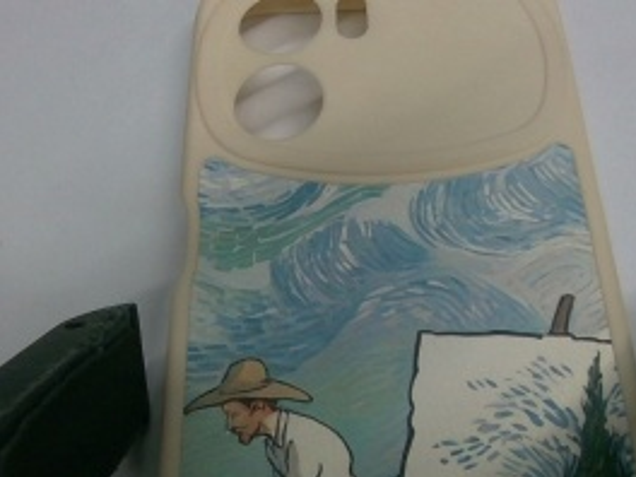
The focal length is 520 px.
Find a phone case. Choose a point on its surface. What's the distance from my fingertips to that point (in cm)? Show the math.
Where the fingertips would meet: at (396, 324), depth ~ 11.4 cm
Phone case: at (405, 432), depth ~ 8.6 cm
Forward = object depth - fingertip depth = 8.6 - 11.4 = -2.8 cm
Right of the fingertips ~ -0.1 cm
Down from the fingertips ~ 1.6 cm
Straight-line distance = sqrt(forward**2 + right**2 + down**2) = sqrt((-2.8)**2 + (-0.1)**2 + 1.6**2) = 3.2 cm
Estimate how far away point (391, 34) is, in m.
0.115
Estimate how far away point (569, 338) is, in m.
0.091
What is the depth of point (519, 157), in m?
0.103
